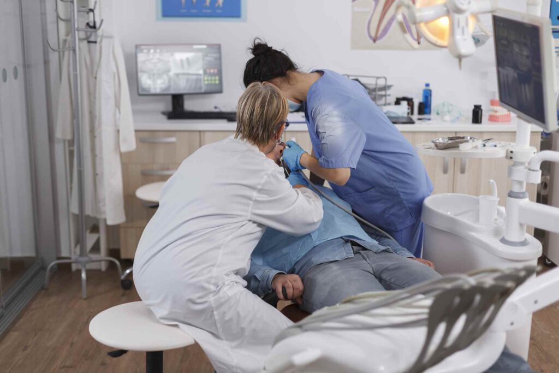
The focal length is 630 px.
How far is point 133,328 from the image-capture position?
5.45ft

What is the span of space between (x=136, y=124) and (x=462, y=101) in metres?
2.03

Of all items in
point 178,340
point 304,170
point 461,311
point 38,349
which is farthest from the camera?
point 304,170

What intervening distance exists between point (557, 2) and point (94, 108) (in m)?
2.80

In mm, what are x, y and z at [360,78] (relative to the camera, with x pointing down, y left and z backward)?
(-677, -507, -3994)

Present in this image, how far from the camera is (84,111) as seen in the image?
11.0ft

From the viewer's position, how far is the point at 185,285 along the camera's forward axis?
1.62 m

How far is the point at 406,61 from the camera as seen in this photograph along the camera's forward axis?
3980mm

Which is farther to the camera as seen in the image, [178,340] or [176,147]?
[176,147]

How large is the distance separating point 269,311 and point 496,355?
0.64 meters

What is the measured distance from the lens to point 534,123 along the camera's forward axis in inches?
59.7

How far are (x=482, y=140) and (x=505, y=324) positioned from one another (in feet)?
3.57

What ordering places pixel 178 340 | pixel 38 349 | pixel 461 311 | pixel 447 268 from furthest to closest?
1. pixel 38 349
2. pixel 447 268
3. pixel 178 340
4. pixel 461 311

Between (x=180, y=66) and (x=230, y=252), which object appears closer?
(x=230, y=252)

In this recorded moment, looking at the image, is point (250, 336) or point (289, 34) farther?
point (289, 34)

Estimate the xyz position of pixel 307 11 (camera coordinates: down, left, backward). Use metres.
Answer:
(-1.08, -0.17, -3.92)

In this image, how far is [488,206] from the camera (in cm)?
191

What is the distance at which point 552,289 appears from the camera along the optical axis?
1.24 meters

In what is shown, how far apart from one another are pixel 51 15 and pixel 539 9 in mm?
2553

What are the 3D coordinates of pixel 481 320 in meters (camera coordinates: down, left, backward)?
(0.24, -0.37, -1.15)

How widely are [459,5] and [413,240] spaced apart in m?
1.24

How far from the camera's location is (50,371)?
2512mm

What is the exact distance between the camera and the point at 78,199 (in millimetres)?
3410
